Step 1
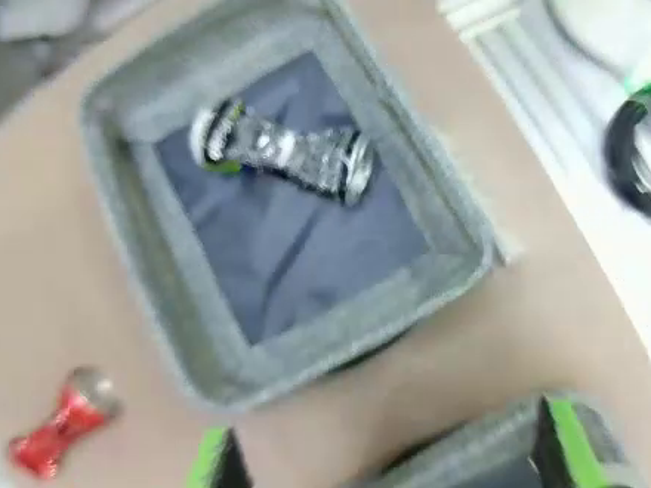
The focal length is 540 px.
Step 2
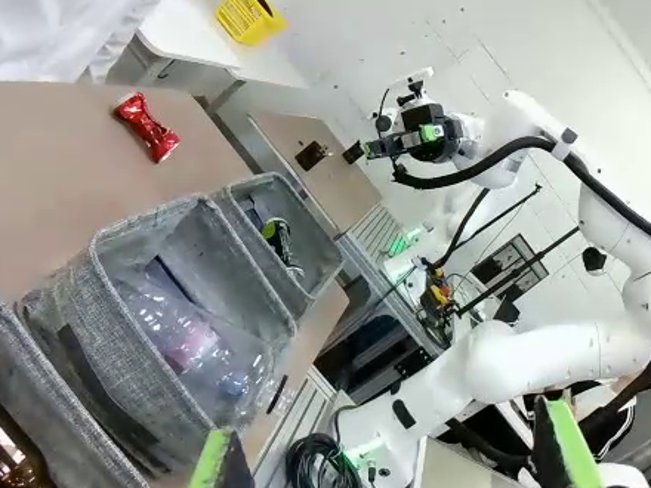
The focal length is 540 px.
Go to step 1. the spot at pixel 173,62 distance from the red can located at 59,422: 318 mm
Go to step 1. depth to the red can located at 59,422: 403 mm
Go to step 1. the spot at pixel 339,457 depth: 397 mm
